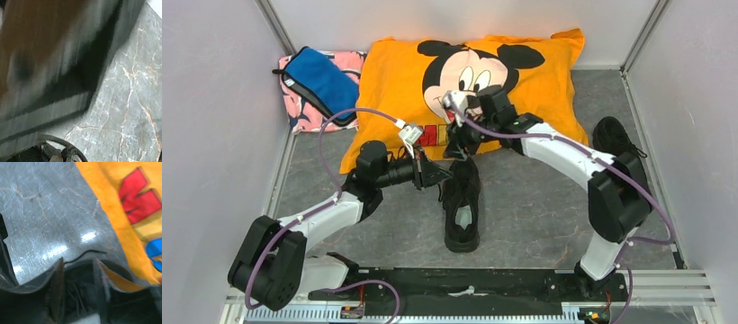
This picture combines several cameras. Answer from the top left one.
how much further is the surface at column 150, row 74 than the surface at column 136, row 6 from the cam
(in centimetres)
49
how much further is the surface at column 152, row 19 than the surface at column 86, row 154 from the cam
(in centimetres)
30
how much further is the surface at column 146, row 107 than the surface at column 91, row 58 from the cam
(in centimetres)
41
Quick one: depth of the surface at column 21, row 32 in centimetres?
8
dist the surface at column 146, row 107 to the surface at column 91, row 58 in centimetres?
42
